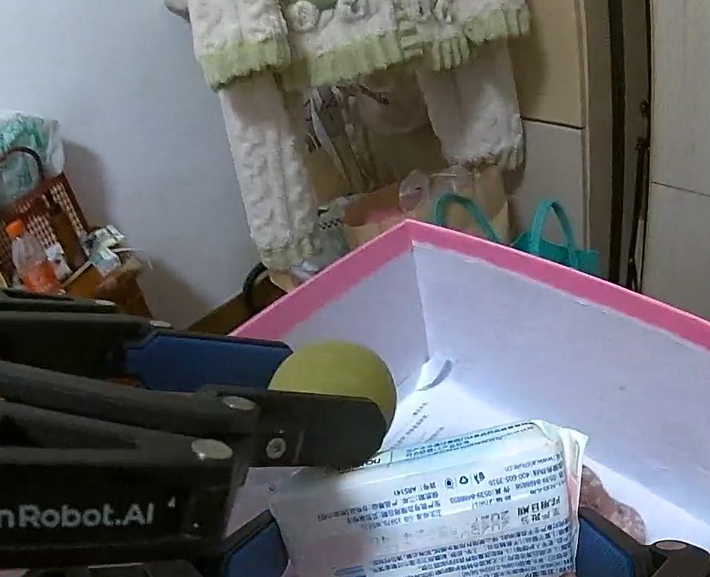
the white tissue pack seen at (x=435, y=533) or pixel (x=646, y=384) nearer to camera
The white tissue pack seen at (x=435, y=533).
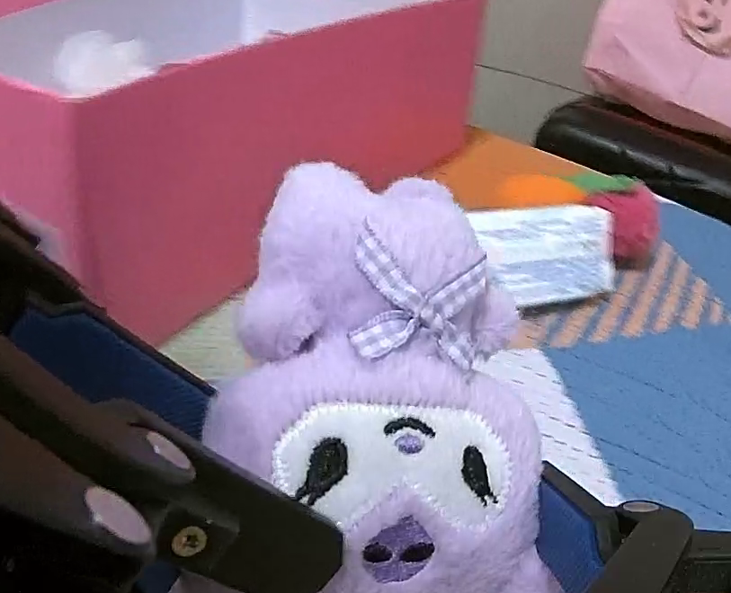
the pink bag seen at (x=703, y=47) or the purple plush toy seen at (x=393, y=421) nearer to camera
The purple plush toy.
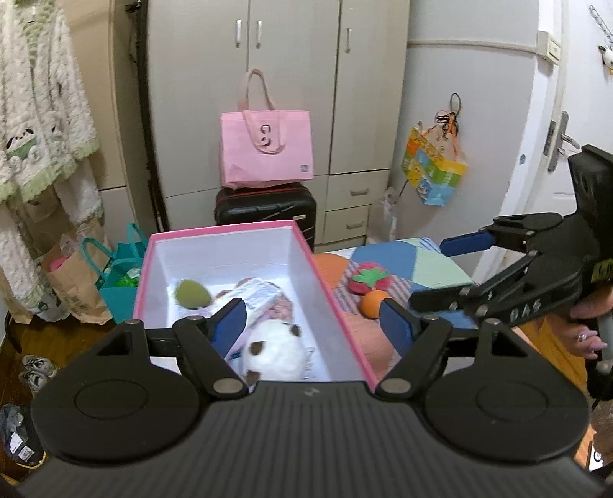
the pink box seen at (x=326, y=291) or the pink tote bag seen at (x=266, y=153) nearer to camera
The pink box.
